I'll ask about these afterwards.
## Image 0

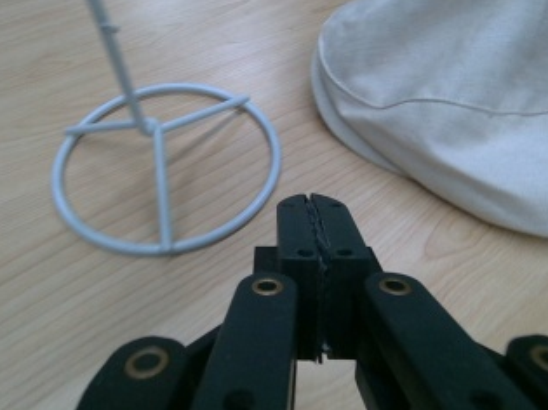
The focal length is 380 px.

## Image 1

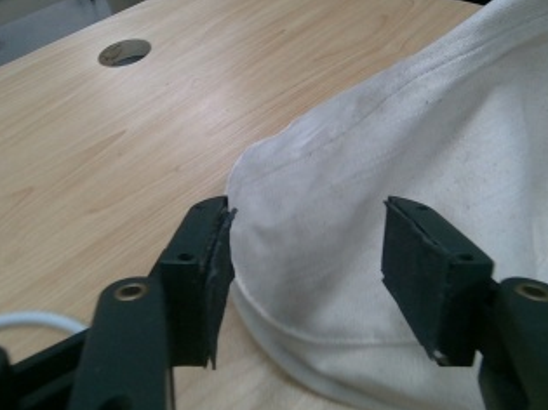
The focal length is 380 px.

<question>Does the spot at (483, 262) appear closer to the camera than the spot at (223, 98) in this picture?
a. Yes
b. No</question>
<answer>a</answer>
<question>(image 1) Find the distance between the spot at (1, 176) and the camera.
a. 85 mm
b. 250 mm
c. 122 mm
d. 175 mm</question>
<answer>b</answer>
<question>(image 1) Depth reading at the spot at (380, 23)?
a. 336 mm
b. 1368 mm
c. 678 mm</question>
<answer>a</answer>
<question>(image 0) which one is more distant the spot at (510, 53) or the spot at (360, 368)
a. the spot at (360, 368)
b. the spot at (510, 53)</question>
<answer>b</answer>
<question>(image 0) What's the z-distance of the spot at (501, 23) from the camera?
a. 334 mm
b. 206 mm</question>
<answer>b</answer>
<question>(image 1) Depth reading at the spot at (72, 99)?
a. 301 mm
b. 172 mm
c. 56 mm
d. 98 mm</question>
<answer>a</answer>
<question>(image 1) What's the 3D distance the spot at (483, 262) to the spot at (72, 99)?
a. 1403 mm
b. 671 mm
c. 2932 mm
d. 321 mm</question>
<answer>d</answer>
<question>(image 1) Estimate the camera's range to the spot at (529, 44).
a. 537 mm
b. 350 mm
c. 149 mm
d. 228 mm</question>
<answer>c</answer>
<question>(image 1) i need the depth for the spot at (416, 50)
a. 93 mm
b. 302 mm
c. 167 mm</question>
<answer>b</answer>
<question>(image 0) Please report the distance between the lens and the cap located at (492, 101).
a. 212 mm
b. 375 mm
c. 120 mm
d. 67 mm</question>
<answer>a</answer>
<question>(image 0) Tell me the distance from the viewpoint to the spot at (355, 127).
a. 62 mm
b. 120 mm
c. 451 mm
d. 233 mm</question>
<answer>d</answer>
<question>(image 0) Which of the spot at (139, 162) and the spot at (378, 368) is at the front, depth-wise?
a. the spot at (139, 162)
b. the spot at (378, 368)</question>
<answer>b</answer>
